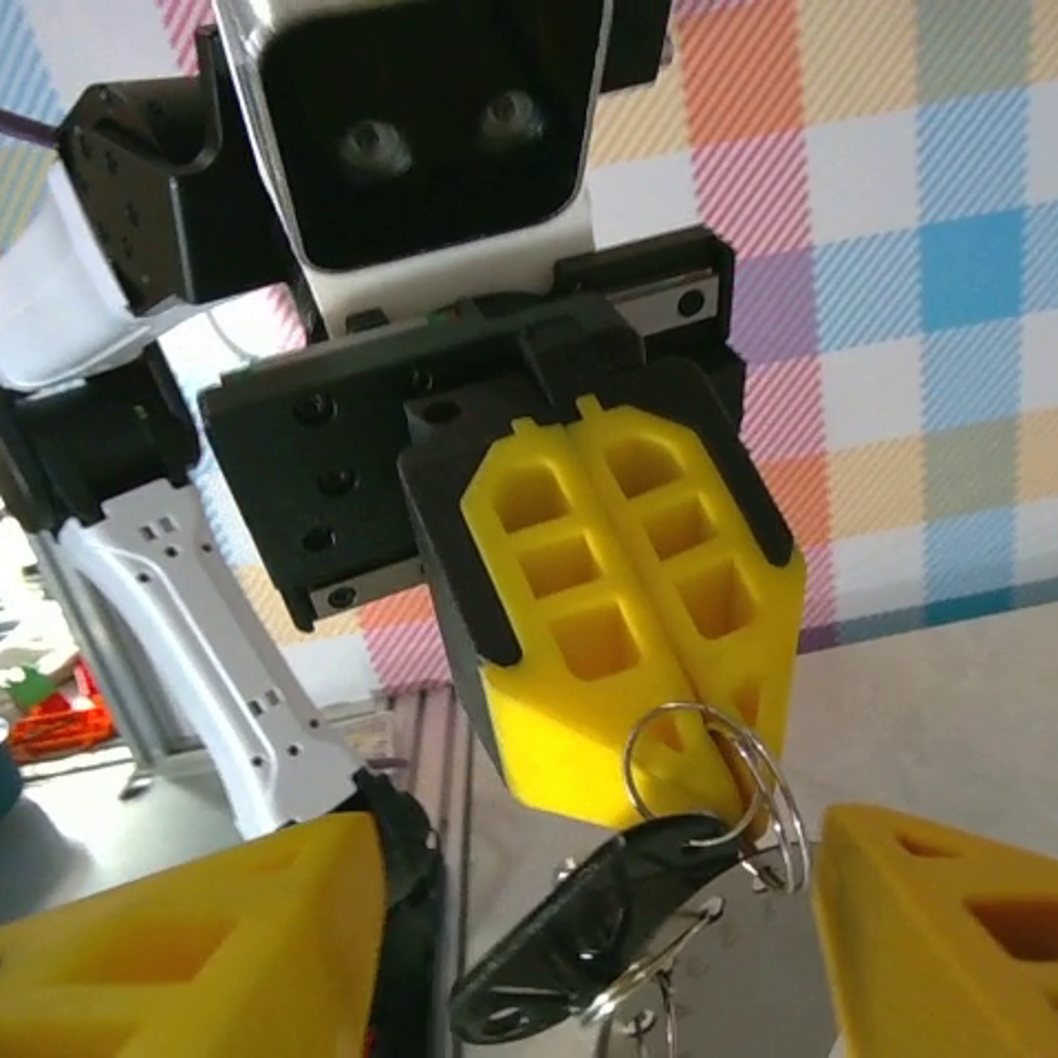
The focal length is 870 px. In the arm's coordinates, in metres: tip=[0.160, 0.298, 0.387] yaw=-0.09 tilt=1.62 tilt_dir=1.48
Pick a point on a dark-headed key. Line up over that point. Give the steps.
Dark-headed key: pixel (591, 909)
Going straight down, the gripper lands at: (615, 957)
Gap right in the image ~ -0.001 m
Gap up in the image ~ 0.004 m
Image right, in the arm's axes = (cos(yaw), sin(yaw)) = (cos(-0.09), sin(-0.09)) = (0.996, -0.090)
Image up, in the arm's axes = (-sin(yaw), cos(yaw)) = (0.090, 0.996)
Move = gap right * image right + gap up * image up = -0.001 * (0.996, -0.090) + 0.004 * (0.090, 0.996) = (-0.001, 0.004) m
Target = tip + move = (0.160, 0.298) + (-0.001, 0.004) = (0.159, 0.302) m
Length of the move = sqrt((-0.001)**2 + 0.004**2) = 0.004 m
Already lined up (within 0.02 m)? 0.004 < 0.02, so yes
